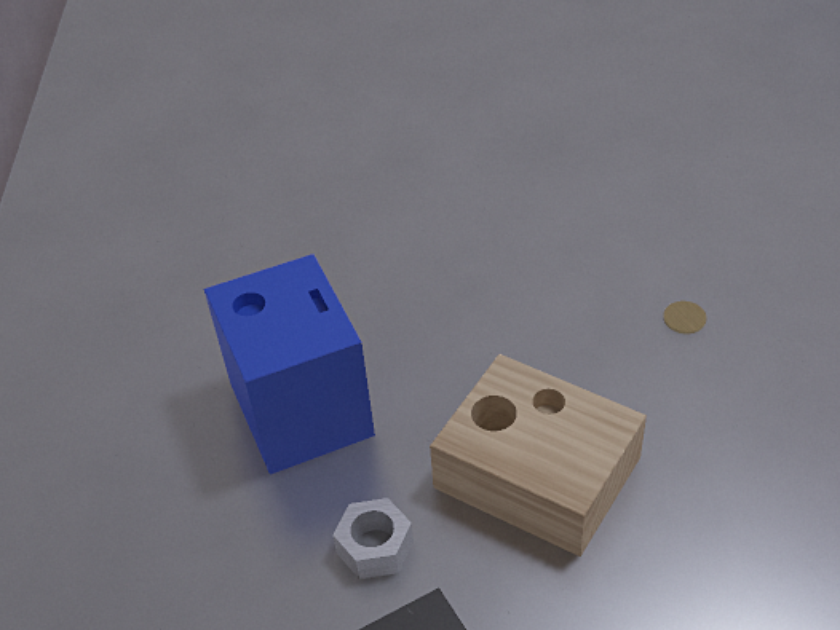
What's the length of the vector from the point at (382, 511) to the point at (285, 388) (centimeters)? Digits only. 7
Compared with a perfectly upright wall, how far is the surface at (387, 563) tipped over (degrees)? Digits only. 2
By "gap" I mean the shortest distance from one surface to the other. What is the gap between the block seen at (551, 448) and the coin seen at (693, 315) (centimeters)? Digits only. 9
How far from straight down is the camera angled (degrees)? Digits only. 44
